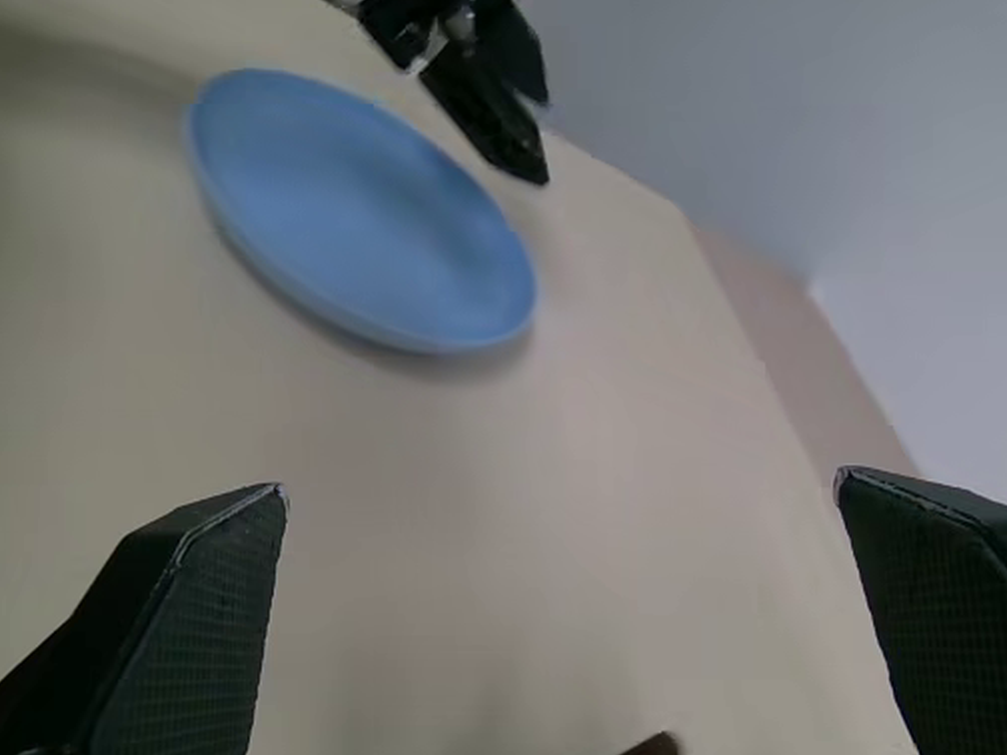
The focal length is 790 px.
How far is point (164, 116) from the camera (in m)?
0.360
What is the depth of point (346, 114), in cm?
43.6
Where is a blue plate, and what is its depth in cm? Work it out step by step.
Position in the image: (338, 200)
Endpoints: (191, 112), (526, 322)
Apparent size = √((526 - 191)² + (322 - 112)²) = 395 px
True size ≈ 18.3 cm
Depth = focal length × true size / apparent size = 790 × 18.3 / 395 = 36.6 cm
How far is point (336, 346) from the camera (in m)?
0.329
